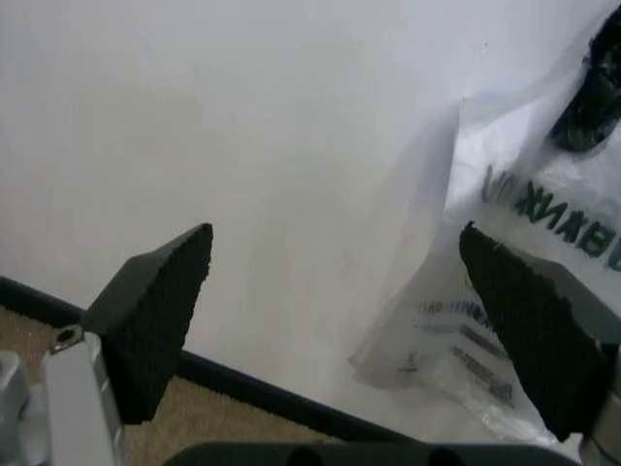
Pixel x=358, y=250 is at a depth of 18.2in.
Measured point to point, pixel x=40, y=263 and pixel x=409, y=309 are 22.8in apart.
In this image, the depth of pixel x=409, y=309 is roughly 15.3in.
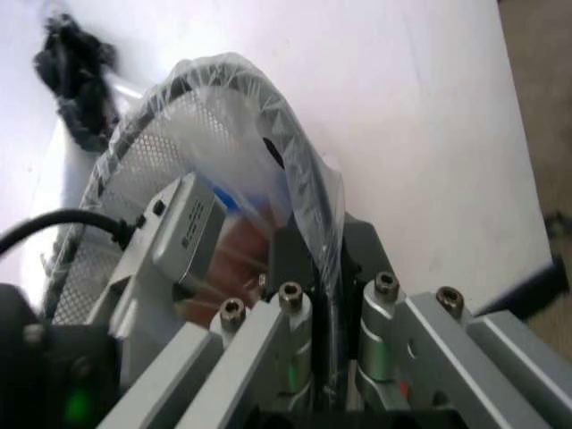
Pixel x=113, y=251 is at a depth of 7.9in.
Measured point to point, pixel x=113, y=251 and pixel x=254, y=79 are 5.7in apart.
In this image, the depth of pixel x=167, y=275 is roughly 5.2in.
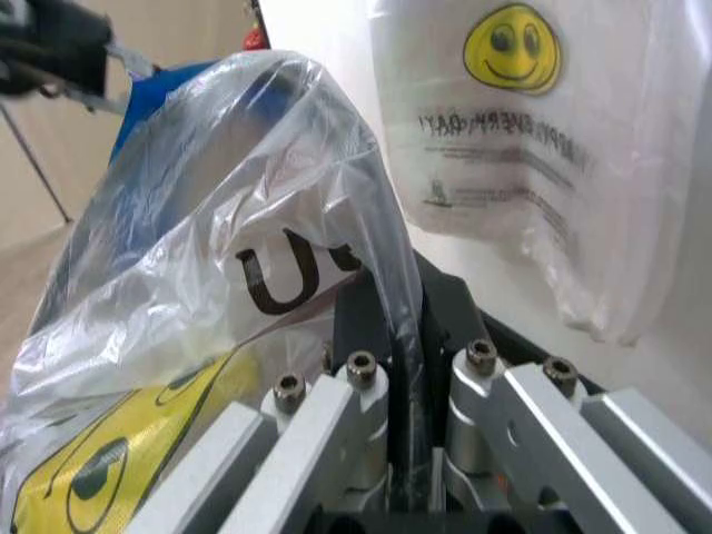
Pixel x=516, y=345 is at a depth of 21.0in.
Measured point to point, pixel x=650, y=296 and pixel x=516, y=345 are 10.7in apart.
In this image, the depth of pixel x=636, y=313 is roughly 11.0in.
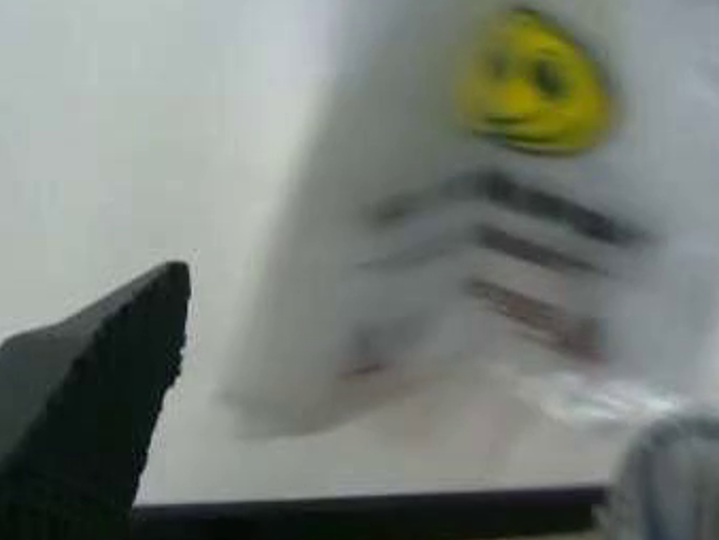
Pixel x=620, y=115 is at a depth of 15.9in.
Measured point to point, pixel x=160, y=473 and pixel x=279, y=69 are 10.2in apart.
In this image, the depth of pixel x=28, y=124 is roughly 15.2in.
